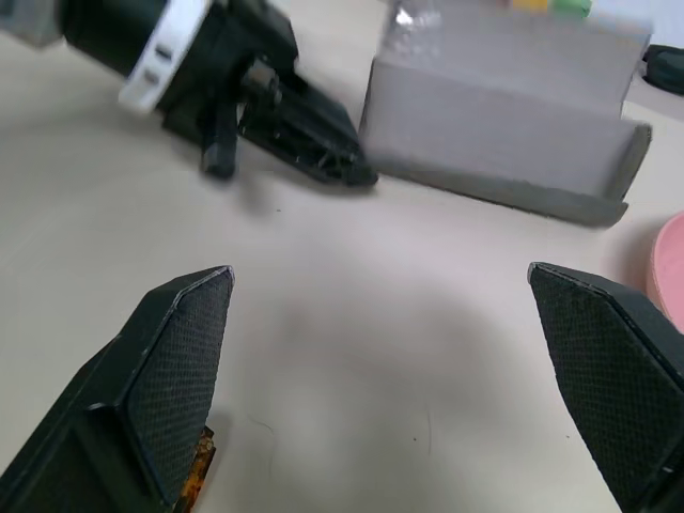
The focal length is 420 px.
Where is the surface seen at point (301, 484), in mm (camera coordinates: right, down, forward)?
(-11, 74, 136)

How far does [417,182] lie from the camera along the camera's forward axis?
251 mm

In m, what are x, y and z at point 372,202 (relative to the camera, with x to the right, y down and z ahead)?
(0.020, -0.029, 0.235)

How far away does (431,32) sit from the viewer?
0.708 ft

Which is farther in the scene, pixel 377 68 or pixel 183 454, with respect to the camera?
pixel 377 68

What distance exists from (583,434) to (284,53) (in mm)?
190

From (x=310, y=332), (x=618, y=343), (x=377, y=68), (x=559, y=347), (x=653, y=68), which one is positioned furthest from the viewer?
(x=653, y=68)

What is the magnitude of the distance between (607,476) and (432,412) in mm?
86

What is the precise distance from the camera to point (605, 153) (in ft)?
0.744

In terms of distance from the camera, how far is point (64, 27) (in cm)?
17.1

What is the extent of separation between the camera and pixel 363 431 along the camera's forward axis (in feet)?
0.491

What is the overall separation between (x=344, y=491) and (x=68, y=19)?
20.6cm

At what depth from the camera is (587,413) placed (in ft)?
0.255

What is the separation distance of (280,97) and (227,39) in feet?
0.107

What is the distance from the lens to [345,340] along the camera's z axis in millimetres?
172

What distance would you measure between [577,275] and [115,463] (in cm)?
8.9

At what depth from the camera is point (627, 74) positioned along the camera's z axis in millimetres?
215

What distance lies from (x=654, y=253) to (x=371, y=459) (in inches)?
6.87

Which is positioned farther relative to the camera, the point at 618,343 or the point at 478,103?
the point at 478,103

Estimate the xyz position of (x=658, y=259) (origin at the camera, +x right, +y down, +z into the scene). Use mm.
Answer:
(163, 2, 212)

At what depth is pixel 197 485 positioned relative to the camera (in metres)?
0.128

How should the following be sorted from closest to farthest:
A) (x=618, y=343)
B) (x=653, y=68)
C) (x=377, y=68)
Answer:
(x=618, y=343) → (x=377, y=68) → (x=653, y=68)

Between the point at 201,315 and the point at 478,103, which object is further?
the point at 478,103
